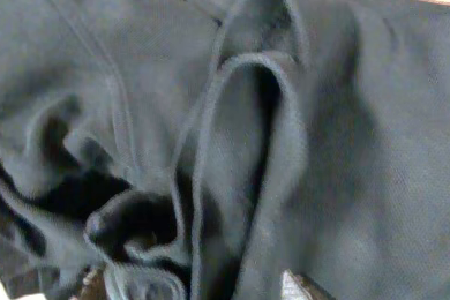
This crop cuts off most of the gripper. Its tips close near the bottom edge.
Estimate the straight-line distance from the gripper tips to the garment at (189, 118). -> about 7.1 cm
